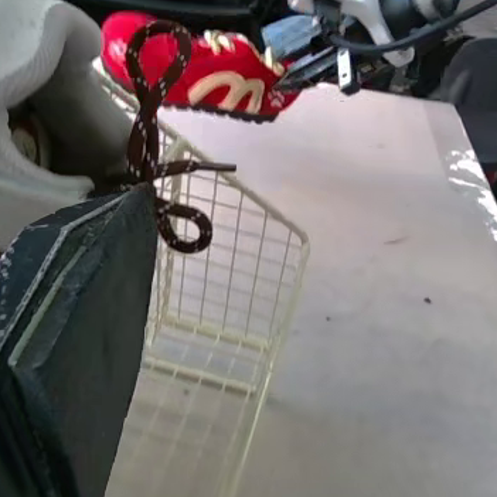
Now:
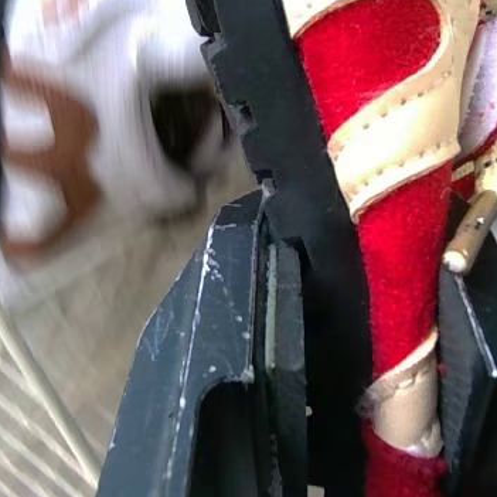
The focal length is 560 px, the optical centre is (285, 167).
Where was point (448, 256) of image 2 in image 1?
moved
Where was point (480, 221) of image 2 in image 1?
moved
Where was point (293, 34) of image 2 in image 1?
moved
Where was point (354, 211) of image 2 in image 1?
moved
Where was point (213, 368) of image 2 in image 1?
moved
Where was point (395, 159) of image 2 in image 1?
moved
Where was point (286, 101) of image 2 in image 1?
moved
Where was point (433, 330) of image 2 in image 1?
moved
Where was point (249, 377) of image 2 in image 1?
moved
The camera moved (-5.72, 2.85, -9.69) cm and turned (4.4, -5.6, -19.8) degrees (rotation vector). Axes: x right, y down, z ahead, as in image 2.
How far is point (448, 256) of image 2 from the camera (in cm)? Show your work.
Same point in image 1: it moved, so can't triangulate
Depth by eye ≈ 6.8 cm
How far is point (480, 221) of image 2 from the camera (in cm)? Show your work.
Same point in image 1: it moved, so can't triangulate
Depth by eye ≈ 7.0 cm
